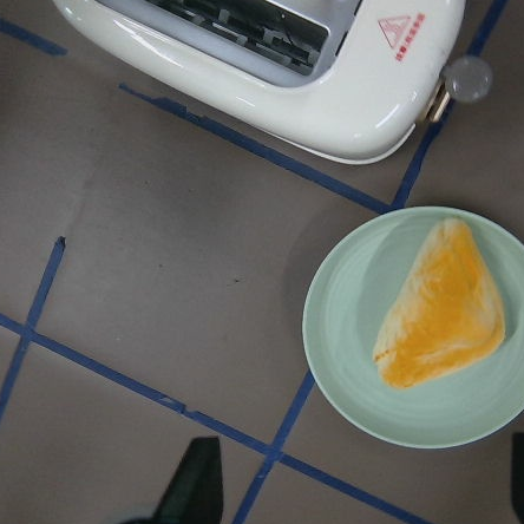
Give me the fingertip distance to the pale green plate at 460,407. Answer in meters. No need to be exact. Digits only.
0.32
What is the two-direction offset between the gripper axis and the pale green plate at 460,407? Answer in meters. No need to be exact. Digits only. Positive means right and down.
0.10, 0.10
